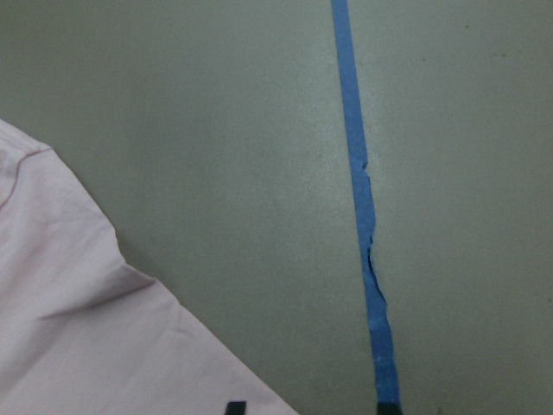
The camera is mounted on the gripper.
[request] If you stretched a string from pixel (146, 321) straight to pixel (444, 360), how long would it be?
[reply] Approximately 5.5 inches.
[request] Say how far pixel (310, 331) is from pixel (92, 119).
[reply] Just about 6.7 inches.
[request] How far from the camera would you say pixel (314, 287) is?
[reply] Somewhere near 7.6 inches.
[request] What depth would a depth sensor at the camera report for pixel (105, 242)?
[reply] The depth is 8.1 inches.
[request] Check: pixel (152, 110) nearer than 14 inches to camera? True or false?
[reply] True.
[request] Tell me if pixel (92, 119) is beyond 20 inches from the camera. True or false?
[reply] False.
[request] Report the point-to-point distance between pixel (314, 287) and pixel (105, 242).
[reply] About 4.3 inches, straight-line.
